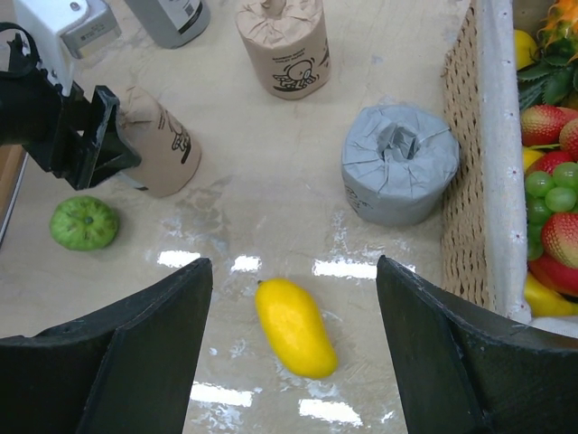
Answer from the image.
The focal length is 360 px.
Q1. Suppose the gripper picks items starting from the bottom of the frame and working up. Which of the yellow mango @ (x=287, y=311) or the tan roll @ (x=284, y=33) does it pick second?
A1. the tan roll

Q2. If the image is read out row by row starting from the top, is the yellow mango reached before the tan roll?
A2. no

